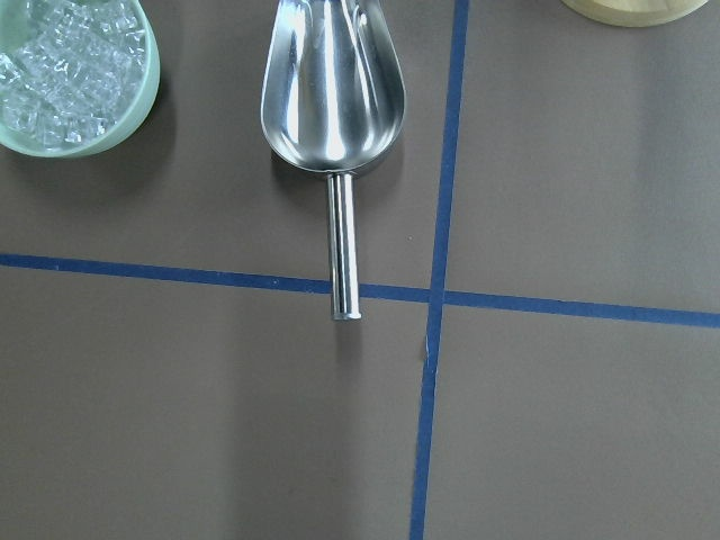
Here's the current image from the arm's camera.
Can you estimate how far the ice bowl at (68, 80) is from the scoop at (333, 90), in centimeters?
18.4 centimeters.
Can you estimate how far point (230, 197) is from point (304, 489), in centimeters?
22.1 centimeters.
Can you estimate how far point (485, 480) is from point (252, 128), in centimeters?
30.6 centimeters.
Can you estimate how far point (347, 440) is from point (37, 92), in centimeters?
32.7 centimeters.
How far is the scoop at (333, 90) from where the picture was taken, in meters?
0.360 meters.
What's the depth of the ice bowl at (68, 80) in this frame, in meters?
0.359 meters.
